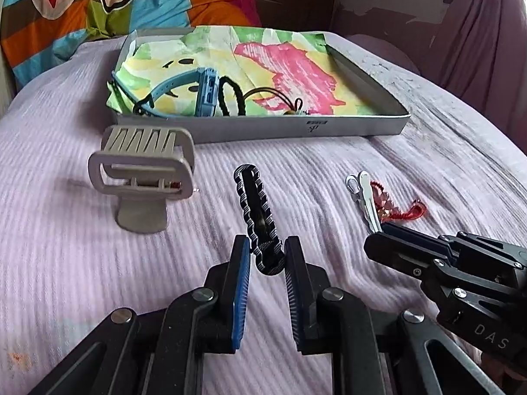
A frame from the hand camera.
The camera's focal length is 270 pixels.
If paint floods the photo upward from the bottom, does the shallow grey box lid at [313, 126] stay clear of it longer than the white hair clip at [362, 193]?
a) yes
b) no
a)

After a left-right flip of the picture, where would the shallow grey box lid at [313, 126] sit relative to the light blue watch at [207, 93]: left or right?
a) left
b) right
a)

Going by the picture, should the white hair clip at [362, 193] be shifted right or left to make it more off-centre?
a) left
b) right
b)

Which one, the light blue watch at [207, 93] or the white hair clip at [362, 193], is not the rightmost of the two?
a) the light blue watch
b) the white hair clip
a)

